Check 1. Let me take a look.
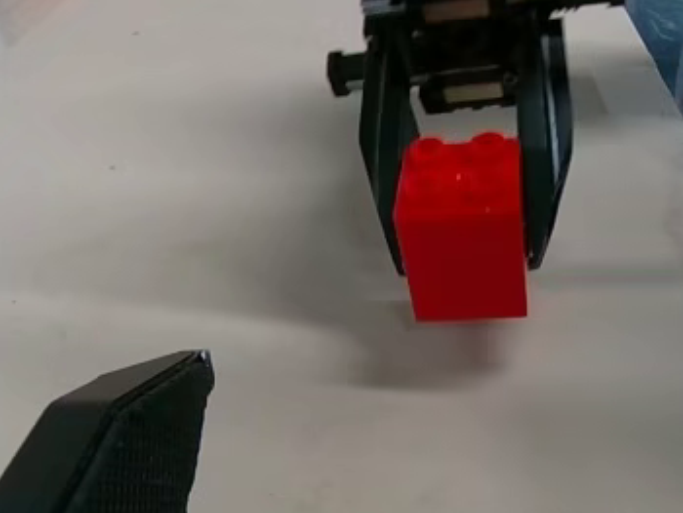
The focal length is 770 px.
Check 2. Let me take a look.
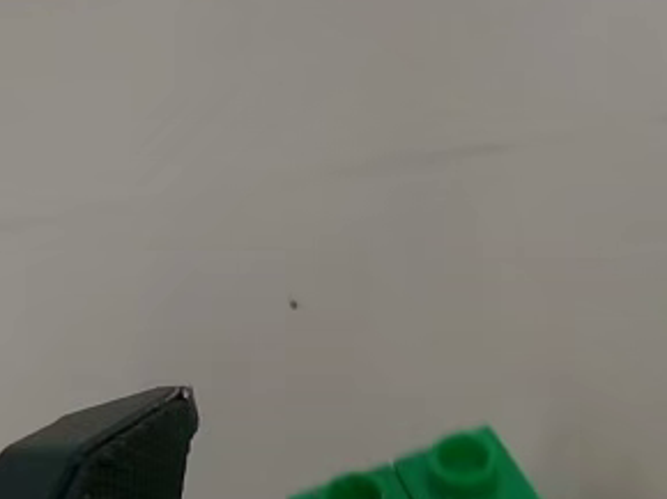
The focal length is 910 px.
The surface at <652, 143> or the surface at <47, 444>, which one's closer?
The surface at <47, 444>
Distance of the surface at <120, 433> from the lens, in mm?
84 millimetres
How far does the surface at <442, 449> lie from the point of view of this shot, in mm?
129 millimetres
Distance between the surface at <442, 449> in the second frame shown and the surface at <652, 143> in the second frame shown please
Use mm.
173 millimetres
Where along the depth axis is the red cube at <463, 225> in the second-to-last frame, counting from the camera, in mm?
185 millimetres
